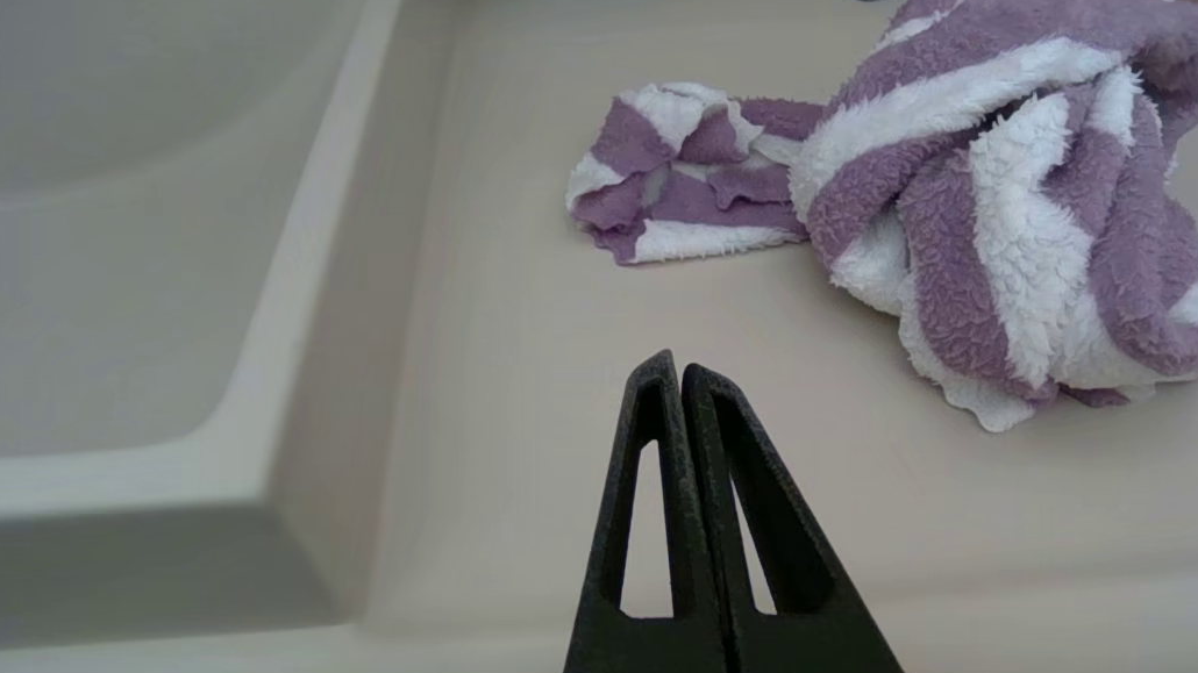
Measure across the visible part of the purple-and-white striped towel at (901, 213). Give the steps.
True size ≈ 18.9 cm
Endpoints: (577, 219), (1182, 208)
Apparent size = √((1182 - 577)² + (219 - 208)²) = 605 px
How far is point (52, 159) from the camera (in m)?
0.382
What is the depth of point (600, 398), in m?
0.242
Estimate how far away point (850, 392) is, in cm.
23.9
